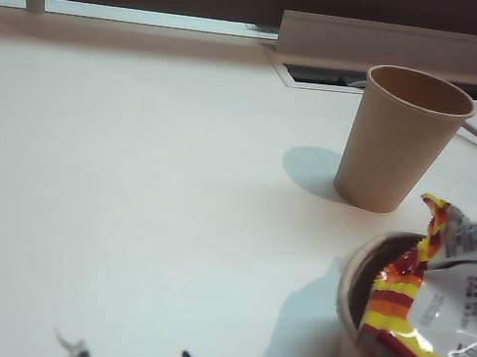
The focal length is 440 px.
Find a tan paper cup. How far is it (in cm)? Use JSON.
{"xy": [411, 110], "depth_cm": 29.0}
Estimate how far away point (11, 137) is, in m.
0.356
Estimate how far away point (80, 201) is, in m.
0.309
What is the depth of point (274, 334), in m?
0.247
